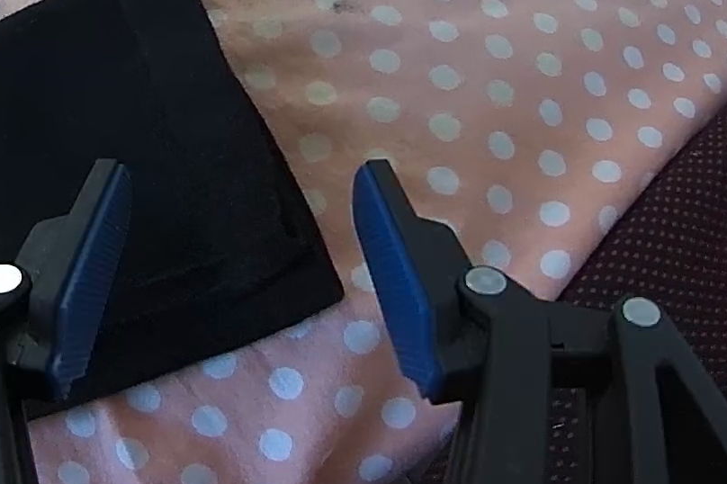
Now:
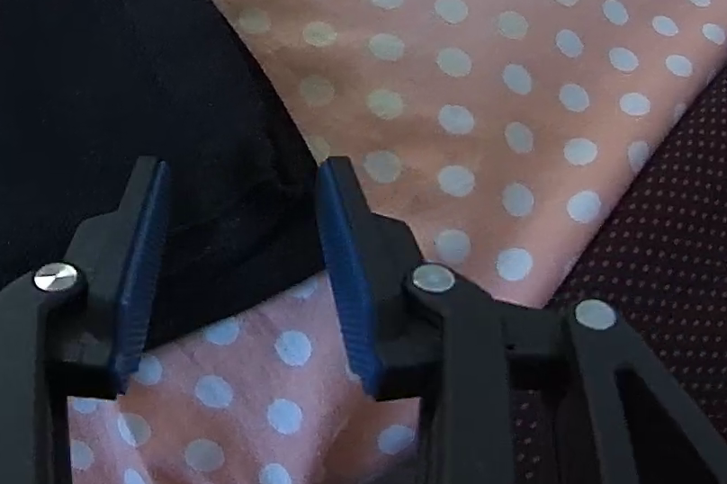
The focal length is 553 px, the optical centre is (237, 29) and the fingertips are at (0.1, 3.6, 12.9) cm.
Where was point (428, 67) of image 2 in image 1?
[420, 130]
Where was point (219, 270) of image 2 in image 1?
[220, 308]
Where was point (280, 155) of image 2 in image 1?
[284, 205]
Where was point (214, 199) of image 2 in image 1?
[218, 241]
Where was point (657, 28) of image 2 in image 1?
[632, 100]
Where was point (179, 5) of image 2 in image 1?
[189, 55]
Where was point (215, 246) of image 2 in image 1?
[219, 287]
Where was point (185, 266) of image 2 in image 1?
[187, 303]
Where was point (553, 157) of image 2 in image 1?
[529, 218]
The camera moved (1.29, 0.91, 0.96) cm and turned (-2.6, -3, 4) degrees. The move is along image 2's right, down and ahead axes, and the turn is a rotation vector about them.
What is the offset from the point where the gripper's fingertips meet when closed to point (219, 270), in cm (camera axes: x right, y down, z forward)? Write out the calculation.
Same point in image 1: (220, 308)
Lens distortion: significant, but it mostly cancels in the depth
Without the rotation = (220, 308) rotated by (2.6, 3, -4) degrees = (267, 277)
Shift in x = 267 − 219 = 48 px
Pixels from centre = 267 − 237 = 30 px
Depth = (focal length × move right − pixels from centre × move ahead) / shift = (553 × 1.29 − 30 × 0.96) / 48 = (713.37 − 28.8) / 48 = 684.57 / 48 = 14.3 cm
Right of the camera ≈ -0.5 cm
Down from the camera ≈ 6.6 cm
Offset = (right, down, depth) − fingertips = (-0.5, 6.6, 14.3) − (0.1, 3.6, 12.9) = (-0.6, 3.0, 1.4) cm
If I closed now, would that point be between the fingertips? no
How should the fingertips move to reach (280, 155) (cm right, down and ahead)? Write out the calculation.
Same point in image 1: (284, 205)
Lens distortion: small
Without the rotation = (284, 205) rotated by (2.6, 3, -4) degrees = (324, 174)
Shift in x = 324 − 280 = 44 px
Pixels from centre = 324 − 237 = 87 px
Depth = (focal length × move right − pixels from centre × move ahead) / shift = (553 × 1.29 − 87 × 0.96) / 44 = (713.37 − 83.52) / 44 = 629.85 / 44 = 14.3 cm
Right of the camera = (x − centre x) × depth / focal length = (280 − 237) × 14.3 / 553 = 1.1 cm
Down from the camera = (y − centre y) × depth / focal length = (155 − 29) × 14.3 / 553 = 3.3 cm
Offset = (right, down, depth) − fingertips = (1.1, 3.3, 14.3) − (0.1, 3.6, 12.9) = (1.0, -0.3, 1.4) cm
If I closed now, would that point be between the fingertips? maybe
